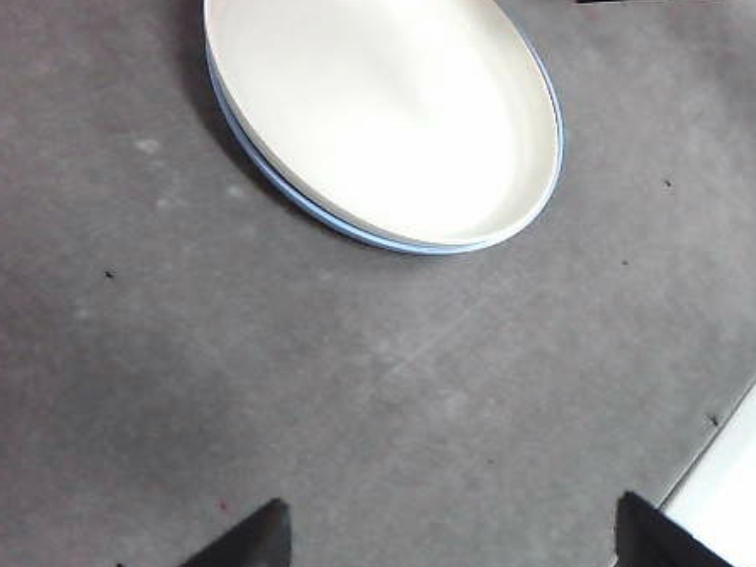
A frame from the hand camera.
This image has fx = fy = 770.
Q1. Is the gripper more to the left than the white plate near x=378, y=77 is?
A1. nope

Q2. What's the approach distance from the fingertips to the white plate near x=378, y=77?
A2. about 35.2 cm

